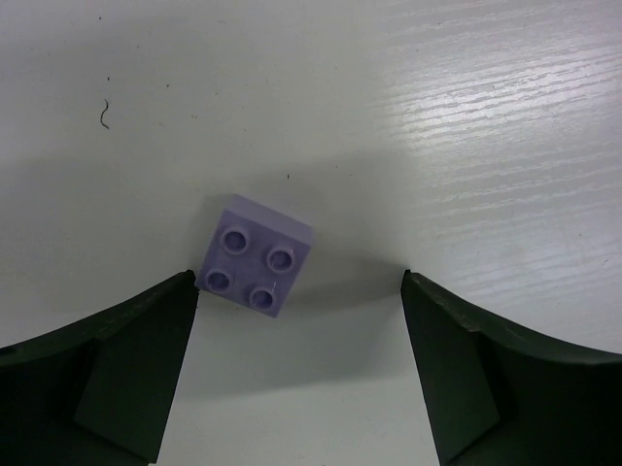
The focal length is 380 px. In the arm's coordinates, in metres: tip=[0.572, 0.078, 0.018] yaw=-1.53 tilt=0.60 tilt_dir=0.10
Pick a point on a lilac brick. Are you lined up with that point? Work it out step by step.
Lilac brick: pixel (255, 255)
Going straight down, the gripper lands at: (297, 280)
Error right in the image ≈ -0.012 m
Error up in the image ≈ 0.017 m
Image right, in the arm's axes = (cos(yaw), sin(yaw)) = (cos(-1.53), sin(-1.53)) = (0.041, -0.999)
Image up, in the arm's axes = (-sin(yaw), cos(yaw)) = (0.999, 0.041)
Move = error right × image right + error up × image up = -0.012 × (0.041, -0.999) + 0.017 × (0.999, 0.041) = (0.016, 0.013) m
Target = tip + move = (0.572, 0.078) + (0.016, 0.013) = (0.588, 0.091) m
Length of the move = √(0.016² + 0.013²) = 0.021 m
Lined up (within 0.02 m)? 0.021 ≥ 0.02, so no
